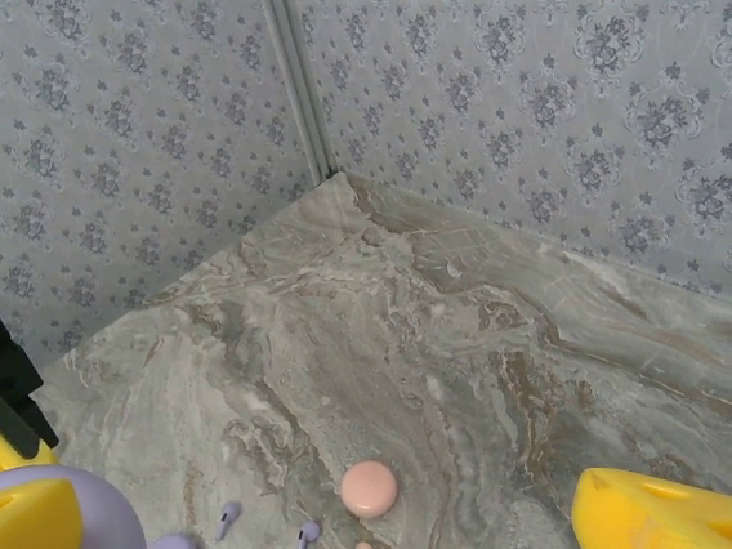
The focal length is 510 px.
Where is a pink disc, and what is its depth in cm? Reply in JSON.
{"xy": [369, 483], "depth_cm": 43.5}
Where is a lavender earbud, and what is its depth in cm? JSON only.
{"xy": [309, 532], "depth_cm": 42.8}
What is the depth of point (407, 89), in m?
0.686
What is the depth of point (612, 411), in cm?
44.6
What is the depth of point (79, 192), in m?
0.700
